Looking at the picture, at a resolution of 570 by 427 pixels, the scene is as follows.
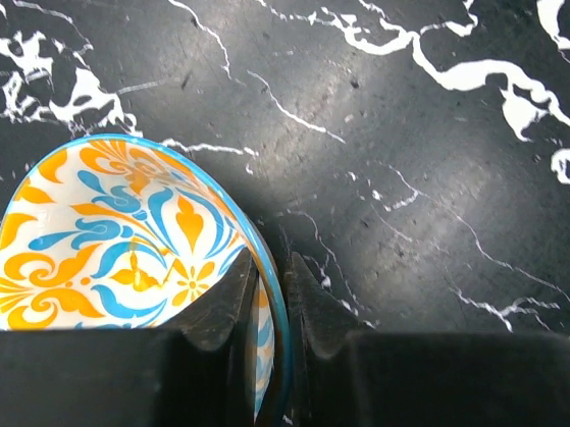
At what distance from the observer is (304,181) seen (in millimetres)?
179

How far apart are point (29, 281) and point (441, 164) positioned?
17.6 cm

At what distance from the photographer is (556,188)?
17.0cm

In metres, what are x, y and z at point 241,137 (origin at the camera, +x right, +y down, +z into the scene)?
(-0.020, -0.035, 0.181)

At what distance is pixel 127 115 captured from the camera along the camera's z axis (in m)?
0.185

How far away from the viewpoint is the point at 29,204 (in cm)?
14.7

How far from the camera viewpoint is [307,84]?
0.581ft

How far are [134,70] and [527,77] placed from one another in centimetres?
17.4

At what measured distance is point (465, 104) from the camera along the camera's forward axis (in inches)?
6.75

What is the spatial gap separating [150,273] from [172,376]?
0.140m

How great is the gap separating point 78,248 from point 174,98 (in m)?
0.078

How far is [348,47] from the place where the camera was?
0.175m

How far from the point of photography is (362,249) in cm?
17.8

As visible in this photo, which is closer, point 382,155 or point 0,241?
point 0,241

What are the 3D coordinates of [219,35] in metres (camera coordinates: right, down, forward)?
(-0.030, -0.081, 0.180)

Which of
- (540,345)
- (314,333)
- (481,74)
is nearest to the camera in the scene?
(540,345)

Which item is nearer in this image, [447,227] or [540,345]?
[540,345]

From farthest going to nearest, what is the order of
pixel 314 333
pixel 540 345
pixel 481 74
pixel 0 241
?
1. pixel 481 74
2. pixel 0 241
3. pixel 314 333
4. pixel 540 345

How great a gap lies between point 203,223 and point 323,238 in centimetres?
5.4

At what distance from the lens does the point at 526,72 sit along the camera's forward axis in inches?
6.65

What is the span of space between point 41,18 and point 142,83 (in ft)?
0.198

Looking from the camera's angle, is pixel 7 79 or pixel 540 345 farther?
pixel 7 79

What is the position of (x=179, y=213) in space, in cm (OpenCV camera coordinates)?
(-4.3, 0.0, 16.3)
